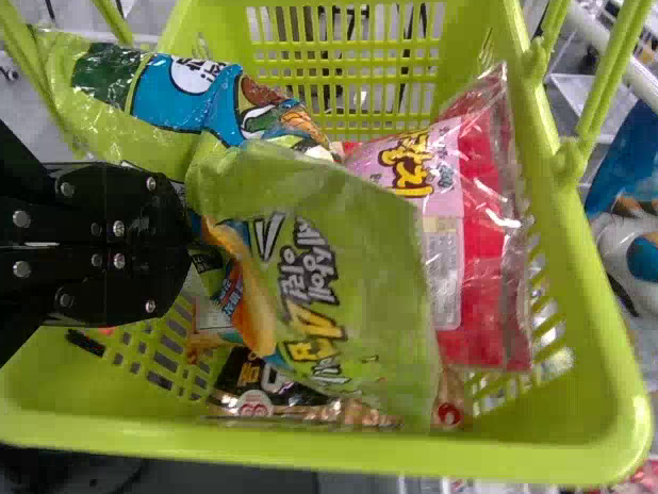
Which of the spot at column 175, row 273 and the spot at column 639, row 317 is the camera farther from? Use a full sentence.
=> From the camera's viewpoint, the farther of the spot at column 175, row 273 and the spot at column 639, row 317 is the spot at column 639, row 317.
Is the spot at column 151, row 179 set back farther from the camera than the spot at column 29, row 169?
=> Yes
Give me the depth of the spot at column 641, row 305. I need it in inches. Use a full sentence.
=> Judging by eye, the spot at column 641, row 305 is 15.2 in from the camera.
Straight-line distance, the spot at column 29, row 169 to the spot at column 151, row 179? I need it in inches. Use a full sentence.
=> distance from the spot at column 29, row 169 to the spot at column 151, row 179 is roughly 1.7 in
Distance, the spot at column 641, row 305 to the spot at column 627, row 244? I need it in inches. Use a full sentence.
=> Between the spot at column 641, row 305 and the spot at column 627, row 244, the distance is 2.3 in.
